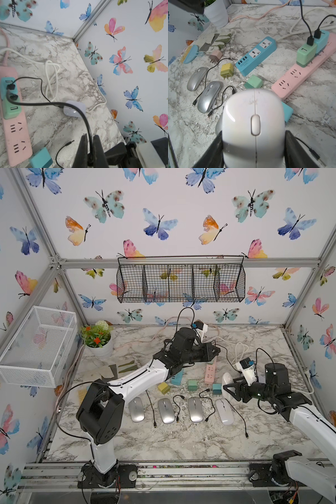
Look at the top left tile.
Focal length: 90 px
Is the lilac mouse seen at x=70, y=112 farther from the camera than the point at x=116, y=84, or is it the other way around?
A) the point at x=116, y=84
B) the lilac mouse seen at x=70, y=112
A
Is the point at x=106, y=21 farther from the camera than the point at x=73, y=35, or is it the other way around?
A) the point at x=73, y=35
B) the point at x=106, y=21
A
Is the point at x=87, y=97 farther from the camera than the point at x=3, y=76, or is it the other way around?
A) the point at x=3, y=76
B) the point at x=87, y=97
B
Is the point at x=95, y=71 farther from the camera than the point at x=163, y=159, or is it the other way around?
A) the point at x=163, y=159
B) the point at x=95, y=71
B
